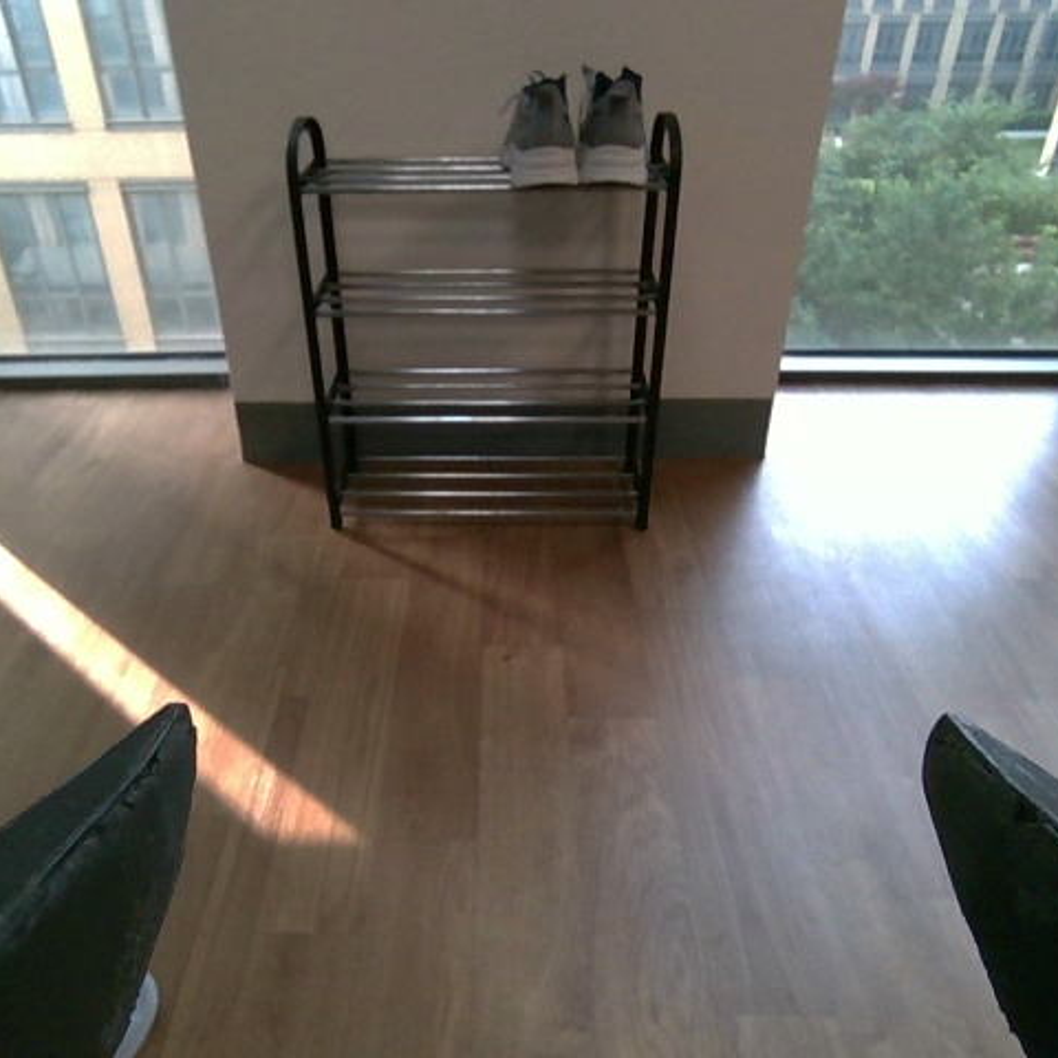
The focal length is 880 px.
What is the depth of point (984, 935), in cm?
8.8
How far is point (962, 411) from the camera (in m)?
1.741
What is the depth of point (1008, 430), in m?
1.670
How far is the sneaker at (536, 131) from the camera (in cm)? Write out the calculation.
Real size ≈ 14.5 cm
Opposite edges: (533, 76), (540, 184)
Size in the image = √((540 − 533)² + (184 − 76)²) = 108 px
Depth = focal length × real size / size in the image = 880 × 14.5 / 108 = 118.1 cm
